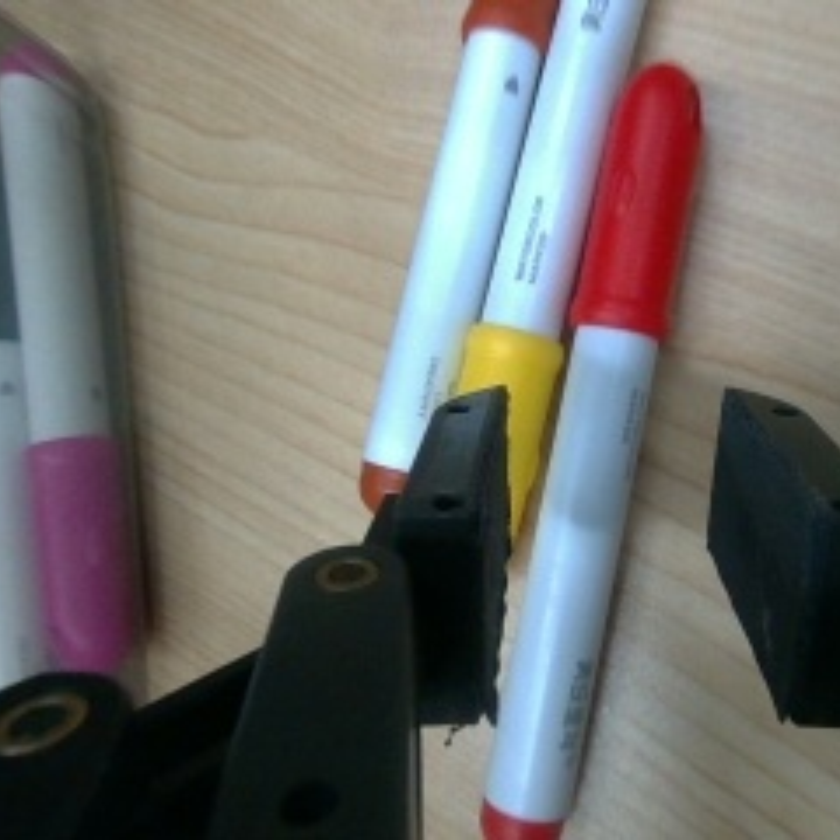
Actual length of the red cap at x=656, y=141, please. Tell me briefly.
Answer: Around 1.8 inches, longest side.
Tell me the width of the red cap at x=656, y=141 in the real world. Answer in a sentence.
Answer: I'd estimate 0.6 inches.
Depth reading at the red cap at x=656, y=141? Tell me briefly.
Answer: Looks like 5.0 inches.
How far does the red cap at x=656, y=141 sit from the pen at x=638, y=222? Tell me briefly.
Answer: Roughly 0.5 inches.
